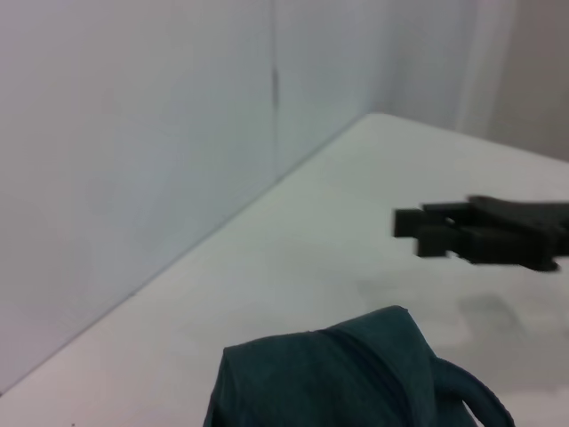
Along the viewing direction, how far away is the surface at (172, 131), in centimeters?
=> Around 47 centimeters.
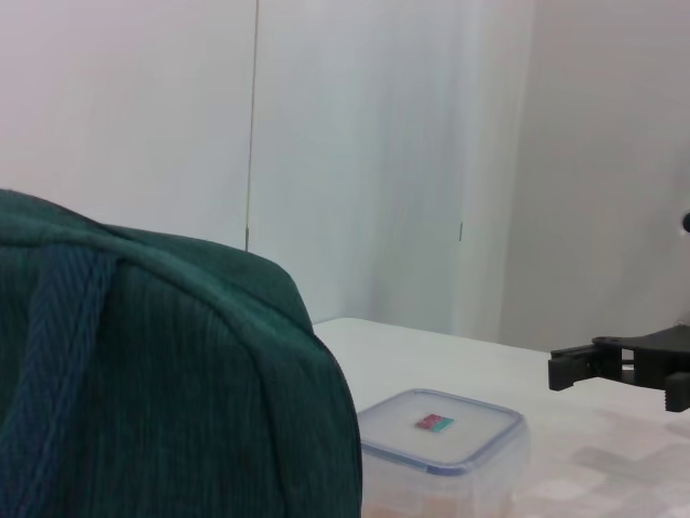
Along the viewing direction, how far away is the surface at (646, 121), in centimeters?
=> Around 132 centimeters.
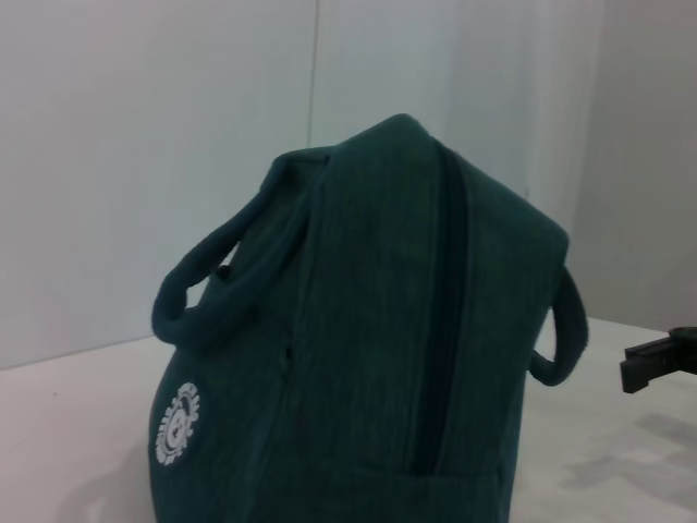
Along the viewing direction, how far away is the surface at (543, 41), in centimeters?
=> Around 115 centimeters.
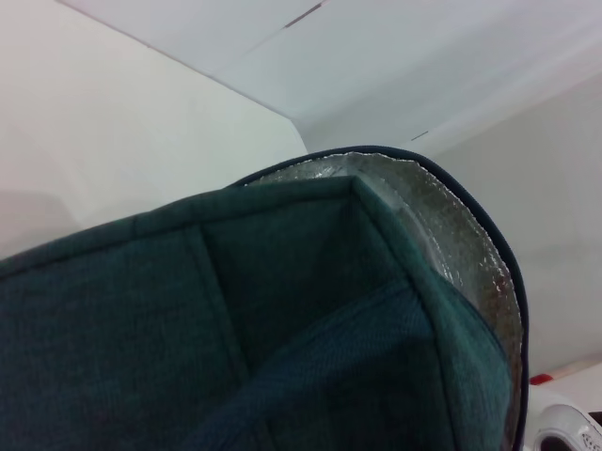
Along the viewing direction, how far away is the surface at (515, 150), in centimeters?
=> Around 126 centimeters.
